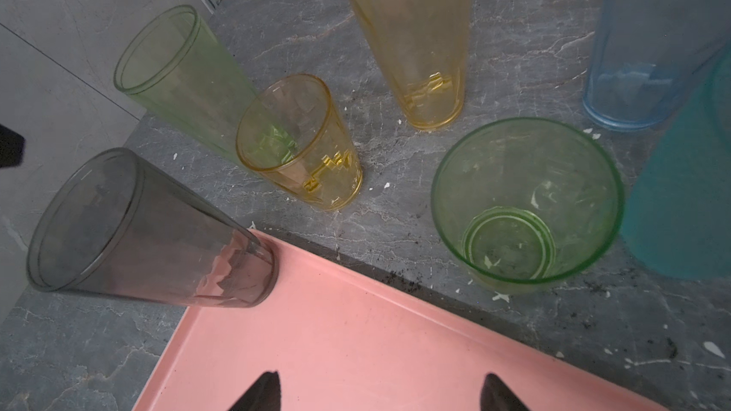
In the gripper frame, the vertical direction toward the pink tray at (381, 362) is down.
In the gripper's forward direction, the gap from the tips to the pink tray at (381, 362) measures 9 centimetres.
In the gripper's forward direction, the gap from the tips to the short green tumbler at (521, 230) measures 13 centimetres.
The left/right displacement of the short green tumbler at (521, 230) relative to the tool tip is 11 centimetres to the right.
